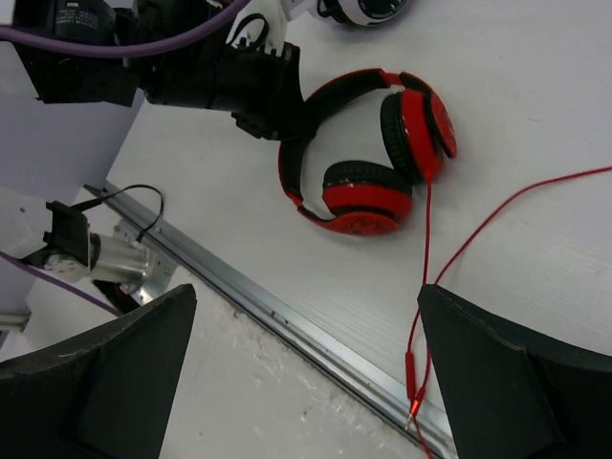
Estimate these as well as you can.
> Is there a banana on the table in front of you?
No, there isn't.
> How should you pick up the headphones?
Grip the headband gently, without snagging the cable.
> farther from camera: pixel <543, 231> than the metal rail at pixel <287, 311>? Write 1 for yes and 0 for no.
0
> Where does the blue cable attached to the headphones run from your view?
The cable attached to the headphones is red, not blue, and it runs down from one of the ear cups toward the metal rail.
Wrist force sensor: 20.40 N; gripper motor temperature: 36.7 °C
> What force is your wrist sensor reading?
My wrist force sensor is reading 20.40 N.
